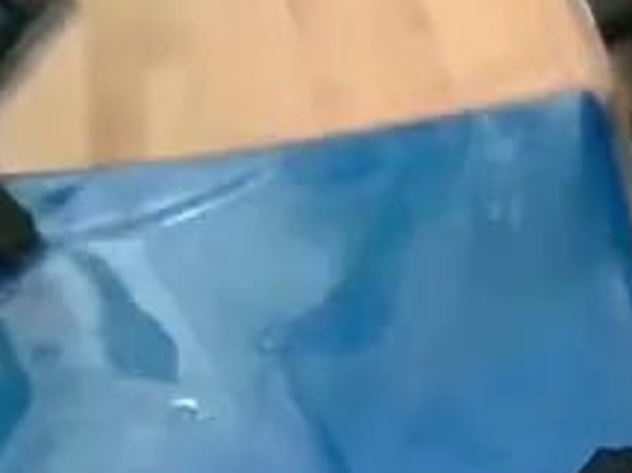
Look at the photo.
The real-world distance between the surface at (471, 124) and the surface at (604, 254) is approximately 6 centimeters.
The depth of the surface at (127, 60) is 40 centimeters.
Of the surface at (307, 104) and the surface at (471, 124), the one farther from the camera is the surface at (307, 104).
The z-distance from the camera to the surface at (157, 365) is 22 centimeters.
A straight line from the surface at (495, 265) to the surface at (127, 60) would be 23 centimeters long.
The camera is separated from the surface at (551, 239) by 22 centimeters.
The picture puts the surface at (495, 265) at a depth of 22 centimeters.
